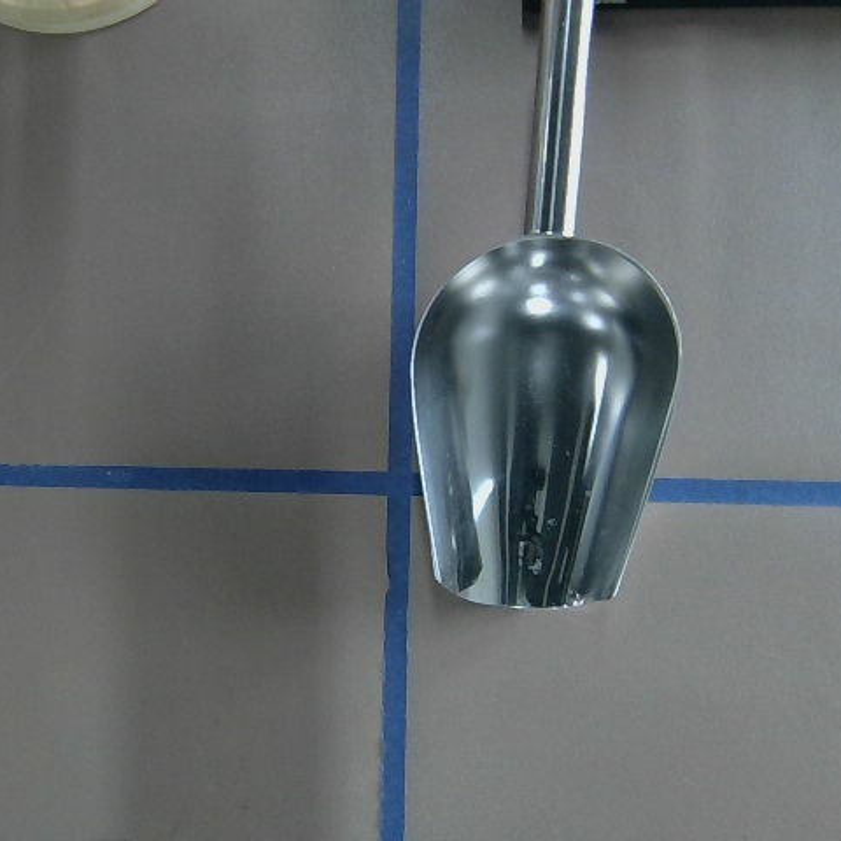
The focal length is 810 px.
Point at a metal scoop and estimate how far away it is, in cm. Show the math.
Pixel: (545, 421)
Opposite edges: (445, 285), (679, 328)
Size in pixels = √((679 − 445)² + (328 − 285)²) = 238 px
Real size ≈ 8.6 cm
Distance from the camera = focal length × real size / size in pixels = 810 × 8.6 / 238 = 29.3 cm
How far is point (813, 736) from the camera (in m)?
0.33
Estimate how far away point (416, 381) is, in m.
0.32
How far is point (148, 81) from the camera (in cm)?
36.5
